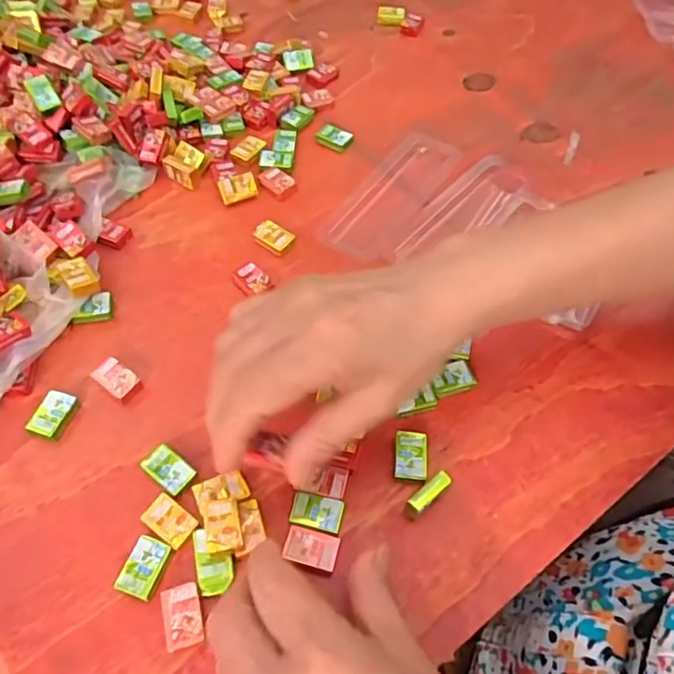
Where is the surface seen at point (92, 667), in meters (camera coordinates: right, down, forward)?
(-0.107, 0.145, 0.253)

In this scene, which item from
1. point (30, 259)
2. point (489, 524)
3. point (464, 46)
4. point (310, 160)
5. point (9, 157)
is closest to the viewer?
point (489, 524)

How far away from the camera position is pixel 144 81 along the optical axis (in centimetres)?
44.5

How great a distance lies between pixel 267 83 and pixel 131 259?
19.6 centimetres

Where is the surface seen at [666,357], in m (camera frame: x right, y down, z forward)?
(0.199, 0.013, 0.354)

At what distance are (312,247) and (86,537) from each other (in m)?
0.218

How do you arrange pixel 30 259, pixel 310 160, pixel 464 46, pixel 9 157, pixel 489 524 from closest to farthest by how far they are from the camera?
pixel 489 524 < pixel 30 259 < pixel 9 157 < pixel 310 160 < pixel 464 46

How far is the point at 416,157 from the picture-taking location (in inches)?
17.35

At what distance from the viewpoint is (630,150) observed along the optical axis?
0.467 metres

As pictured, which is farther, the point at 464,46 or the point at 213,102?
the point at 464,46

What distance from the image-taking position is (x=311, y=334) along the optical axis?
235 millimetres

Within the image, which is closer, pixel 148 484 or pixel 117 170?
pixel 148 484

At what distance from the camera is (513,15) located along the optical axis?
0.567 meters

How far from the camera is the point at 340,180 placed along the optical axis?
1.420 ft

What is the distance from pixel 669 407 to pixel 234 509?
251 millimetres

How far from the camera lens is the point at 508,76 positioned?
51.1 centimetres

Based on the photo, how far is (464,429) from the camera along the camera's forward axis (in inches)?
12.77

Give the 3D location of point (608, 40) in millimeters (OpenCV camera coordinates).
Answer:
(252, -276, 546)

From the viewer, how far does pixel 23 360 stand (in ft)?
1.036

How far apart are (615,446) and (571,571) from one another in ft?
0.260

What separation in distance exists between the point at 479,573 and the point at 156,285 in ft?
0.836

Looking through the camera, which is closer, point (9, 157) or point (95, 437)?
point (95, 437)

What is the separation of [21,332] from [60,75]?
225 millimetres
